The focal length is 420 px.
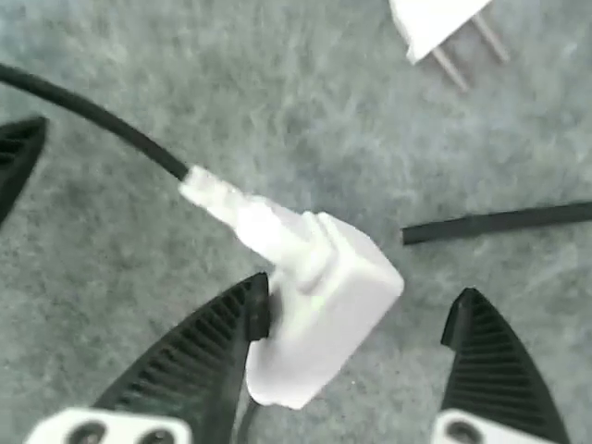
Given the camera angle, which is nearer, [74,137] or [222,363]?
[222,363]

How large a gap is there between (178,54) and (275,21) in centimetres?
3.0

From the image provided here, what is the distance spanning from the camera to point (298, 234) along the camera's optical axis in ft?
0.338

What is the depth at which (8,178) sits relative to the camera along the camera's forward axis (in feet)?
0.299

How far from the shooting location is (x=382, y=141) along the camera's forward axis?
0.124m

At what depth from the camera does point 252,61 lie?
0.122 meters

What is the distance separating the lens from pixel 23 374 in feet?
0.480

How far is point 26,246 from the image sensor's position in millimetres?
137

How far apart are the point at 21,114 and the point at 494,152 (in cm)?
14.4

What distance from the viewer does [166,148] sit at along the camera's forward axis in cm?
12.8

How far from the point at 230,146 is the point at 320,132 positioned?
28 millimetres

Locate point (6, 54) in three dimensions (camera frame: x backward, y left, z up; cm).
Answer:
(-12.5, 9.1, 5.1)

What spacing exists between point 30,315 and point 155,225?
0.183ft

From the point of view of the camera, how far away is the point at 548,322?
13.3 cm

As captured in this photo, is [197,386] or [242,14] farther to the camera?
[242,14]

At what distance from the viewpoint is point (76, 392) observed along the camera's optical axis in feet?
0.481

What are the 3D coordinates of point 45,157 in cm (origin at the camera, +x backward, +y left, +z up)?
(-13.1, 8.1, 2.0)

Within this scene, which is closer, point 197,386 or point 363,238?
point 197,386

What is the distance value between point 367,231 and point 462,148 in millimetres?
37

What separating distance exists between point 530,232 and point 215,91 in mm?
104

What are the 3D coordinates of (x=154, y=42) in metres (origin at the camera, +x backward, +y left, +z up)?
(-0.123, 0.044, 0.053)
